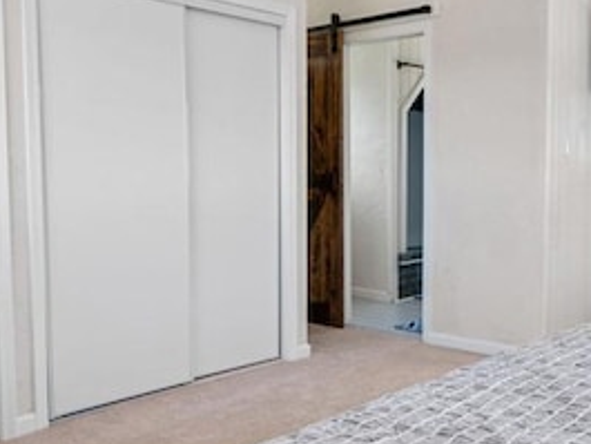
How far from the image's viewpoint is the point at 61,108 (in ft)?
10.2

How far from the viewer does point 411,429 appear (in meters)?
1.30

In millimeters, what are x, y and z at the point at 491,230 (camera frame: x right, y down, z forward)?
(1178, 53, 4035)

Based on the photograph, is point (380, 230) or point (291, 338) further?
point (380, 230)

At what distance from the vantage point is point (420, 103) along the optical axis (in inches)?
259

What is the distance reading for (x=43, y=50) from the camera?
305cm

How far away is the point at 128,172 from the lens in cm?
332

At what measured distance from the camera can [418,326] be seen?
4899 millimetres

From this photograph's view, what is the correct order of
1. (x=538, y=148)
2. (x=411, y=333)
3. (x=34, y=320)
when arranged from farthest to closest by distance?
(x=411, y=333) > (x=538, y=148) > (x=34, y=320)

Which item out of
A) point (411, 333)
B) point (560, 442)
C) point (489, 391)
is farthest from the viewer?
point (411, 333)

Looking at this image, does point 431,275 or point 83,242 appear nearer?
point 83,242

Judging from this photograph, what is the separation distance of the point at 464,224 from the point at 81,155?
2.23 m

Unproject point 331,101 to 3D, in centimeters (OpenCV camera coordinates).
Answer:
(26, -84, 484)

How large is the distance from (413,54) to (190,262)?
11.0ft

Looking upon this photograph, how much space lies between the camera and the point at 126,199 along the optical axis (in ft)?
10.9

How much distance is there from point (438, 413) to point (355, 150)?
16.3 ft

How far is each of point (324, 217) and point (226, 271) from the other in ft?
4.37

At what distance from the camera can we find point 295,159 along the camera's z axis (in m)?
4.01

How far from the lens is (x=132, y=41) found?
3300mm

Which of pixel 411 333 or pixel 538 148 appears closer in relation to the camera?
pixel 538 148

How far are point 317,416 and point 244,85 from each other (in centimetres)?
178

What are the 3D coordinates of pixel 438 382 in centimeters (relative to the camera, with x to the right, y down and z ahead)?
(33, 37, 159)

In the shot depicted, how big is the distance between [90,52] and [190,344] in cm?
149
